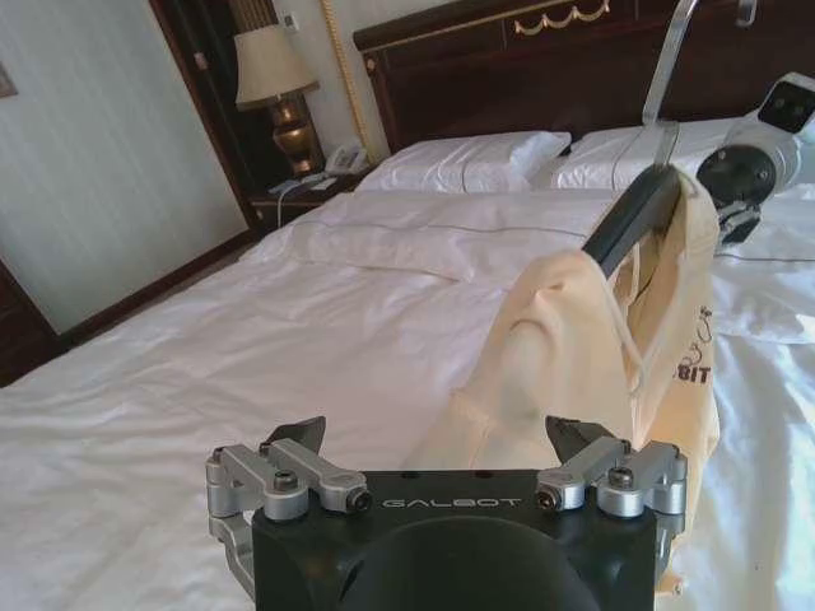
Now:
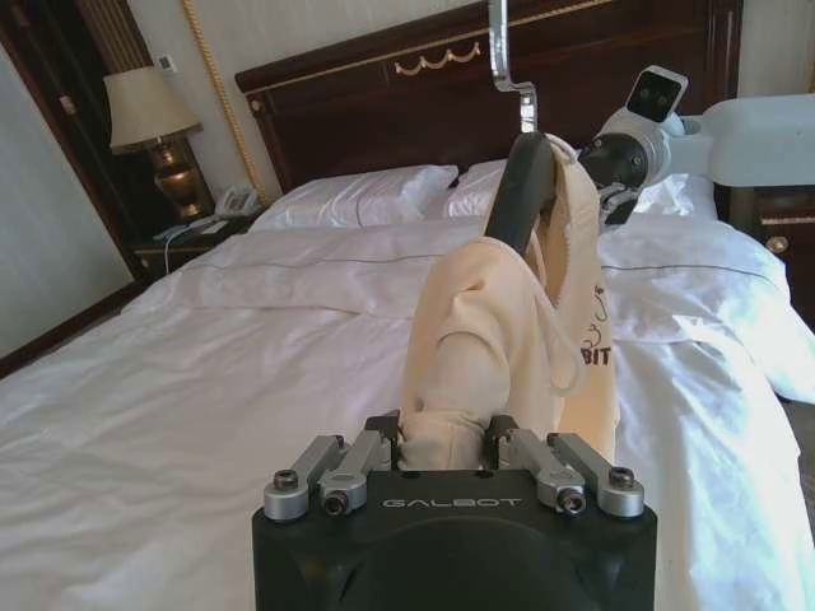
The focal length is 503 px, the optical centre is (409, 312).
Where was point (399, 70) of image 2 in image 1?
[518, 29]
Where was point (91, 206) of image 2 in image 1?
[215, 157]
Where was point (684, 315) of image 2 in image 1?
[809, 315]
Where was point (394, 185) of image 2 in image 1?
[502, 150]
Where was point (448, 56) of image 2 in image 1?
[574, 14]
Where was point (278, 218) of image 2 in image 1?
[384, 178]
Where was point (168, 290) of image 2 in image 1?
[281, 243]
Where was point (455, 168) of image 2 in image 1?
[568, 136]
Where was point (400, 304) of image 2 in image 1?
[499, 276]
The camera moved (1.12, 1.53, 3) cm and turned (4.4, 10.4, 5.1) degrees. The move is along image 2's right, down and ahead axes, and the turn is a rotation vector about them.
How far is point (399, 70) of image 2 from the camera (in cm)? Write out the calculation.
Match in image 1: (518, 29)
Lens distortion: small
With the camera's turn undone = (518, 29) rotated by (-4.4, -10.4, -5.1) degrees = (400, 78)
Disparity in y = 78 - 70 = 8 px, too small to triangulate
Depth ≈ 193.3 cm
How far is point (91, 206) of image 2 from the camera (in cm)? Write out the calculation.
Match in image 1: (215, 157)
Lens distortion: small
With the camera's turn undone = (215, 157) rotated by (-4.4, -10.4, -5.1) degrees = (93, 209)
Disparity in y = 209 - 206 = 3 px, too small to triangulate
Depth ≈ 337.6 cm
